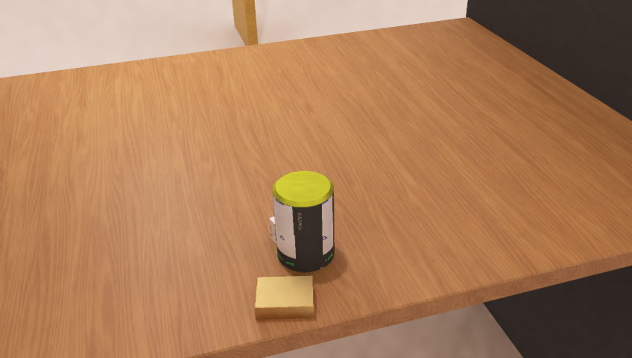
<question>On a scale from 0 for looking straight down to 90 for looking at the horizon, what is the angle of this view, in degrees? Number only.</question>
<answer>56</answer>
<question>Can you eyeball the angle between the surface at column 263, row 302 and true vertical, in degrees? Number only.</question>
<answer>90</answer>
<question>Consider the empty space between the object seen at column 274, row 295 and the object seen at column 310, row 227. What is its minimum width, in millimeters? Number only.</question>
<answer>23</answer>
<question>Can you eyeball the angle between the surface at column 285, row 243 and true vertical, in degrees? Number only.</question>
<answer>0</answer>
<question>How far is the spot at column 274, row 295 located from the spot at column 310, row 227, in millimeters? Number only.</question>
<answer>90</answer>
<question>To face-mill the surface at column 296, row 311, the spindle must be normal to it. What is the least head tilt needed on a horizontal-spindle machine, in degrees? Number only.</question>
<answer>0</answer>
